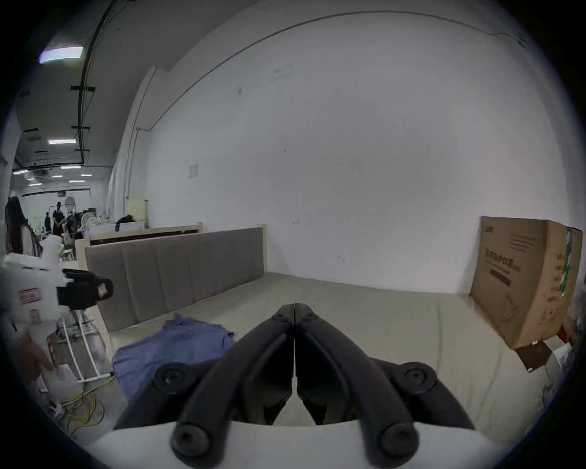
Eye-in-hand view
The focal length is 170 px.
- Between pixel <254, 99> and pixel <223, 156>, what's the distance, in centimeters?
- About 63 centimeters apart.
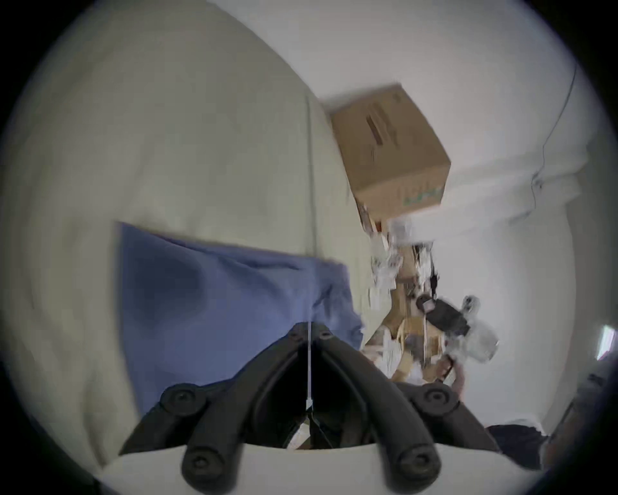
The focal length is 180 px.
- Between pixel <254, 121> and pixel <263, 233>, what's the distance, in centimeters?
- About 22 centimeters apart.
